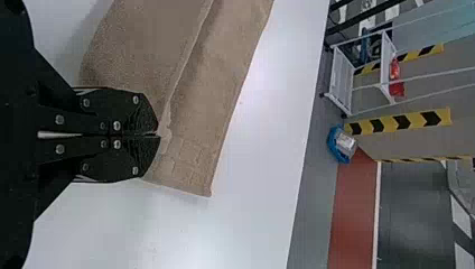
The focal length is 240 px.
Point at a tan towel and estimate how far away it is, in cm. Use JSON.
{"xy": [129, 61], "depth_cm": 25.9}
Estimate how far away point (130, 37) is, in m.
0.260
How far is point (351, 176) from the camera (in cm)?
232.5
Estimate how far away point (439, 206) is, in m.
4.457
